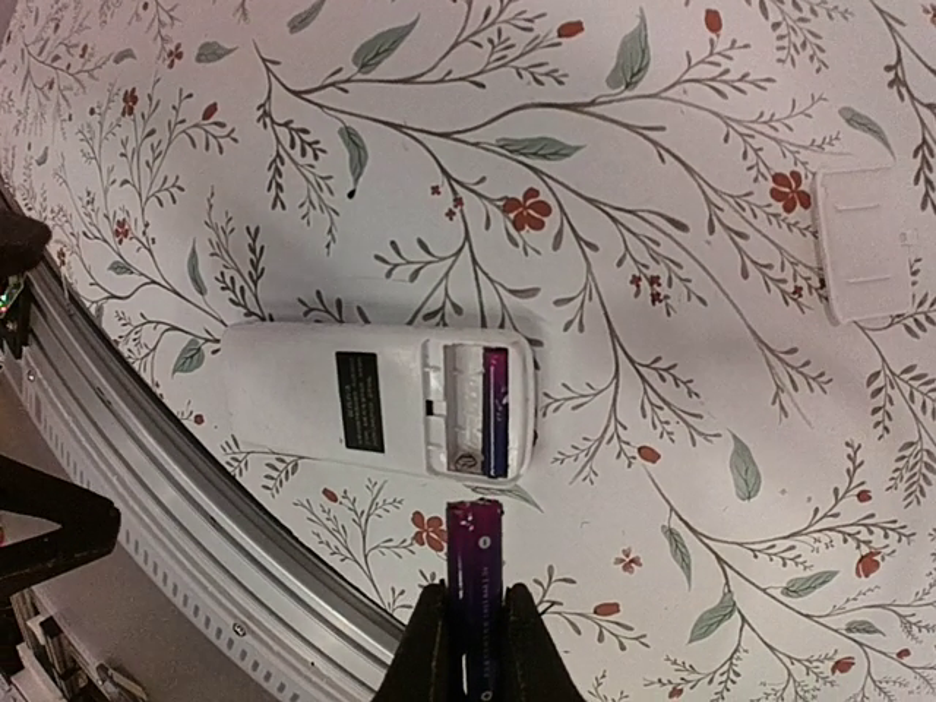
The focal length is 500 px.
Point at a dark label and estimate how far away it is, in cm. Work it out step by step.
Location: (359, 379)
Edges: (356, 352), (364, 449)
Size in pixels = √((364 - 356)² + (449 - 352)²) = 97 px
Physical size ≈ 3.6 cm
Distance = focal length × physical size / size in pixels = 500 × 3.6 / 97 = 18.6 cm
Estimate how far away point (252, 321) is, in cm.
20.9
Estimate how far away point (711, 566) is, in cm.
16.0
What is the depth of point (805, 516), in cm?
14.5
